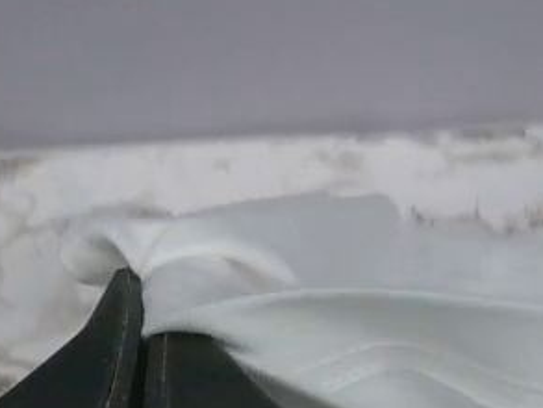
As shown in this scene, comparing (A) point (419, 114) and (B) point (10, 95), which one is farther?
(A) point (419, 114)

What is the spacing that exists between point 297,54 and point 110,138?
19.3 cm

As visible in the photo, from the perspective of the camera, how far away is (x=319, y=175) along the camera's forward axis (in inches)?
25.71

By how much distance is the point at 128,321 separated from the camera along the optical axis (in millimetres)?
110

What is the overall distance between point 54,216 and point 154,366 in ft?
1.83

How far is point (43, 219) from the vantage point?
2.037 feet

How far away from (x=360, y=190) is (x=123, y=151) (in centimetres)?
21.7

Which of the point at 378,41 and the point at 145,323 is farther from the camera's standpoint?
the point at 378,41

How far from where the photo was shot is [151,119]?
2.098ft

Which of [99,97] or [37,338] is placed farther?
[99,97]

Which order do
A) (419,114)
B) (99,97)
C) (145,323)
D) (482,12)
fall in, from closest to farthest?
(145,323) → (482,12) → (99,97) → (419,114)

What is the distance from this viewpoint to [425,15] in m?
0.56

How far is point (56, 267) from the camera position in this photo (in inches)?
23.53

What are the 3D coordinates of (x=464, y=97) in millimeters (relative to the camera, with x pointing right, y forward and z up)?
(165, 652, 93)

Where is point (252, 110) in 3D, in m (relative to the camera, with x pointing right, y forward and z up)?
(-0.018, 0.642, 0.082)

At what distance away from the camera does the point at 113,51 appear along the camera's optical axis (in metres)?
0.56

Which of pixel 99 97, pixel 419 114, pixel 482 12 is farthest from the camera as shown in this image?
pixel 419 114

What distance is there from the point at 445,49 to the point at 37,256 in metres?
0.38

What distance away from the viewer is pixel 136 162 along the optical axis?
2.149ft

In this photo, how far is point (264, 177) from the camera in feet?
2.13

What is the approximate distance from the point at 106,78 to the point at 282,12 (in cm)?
15.6

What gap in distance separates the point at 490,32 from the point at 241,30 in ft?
0.63

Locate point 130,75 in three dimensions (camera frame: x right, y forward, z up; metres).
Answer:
(-0.117, 0.589, 0.106)
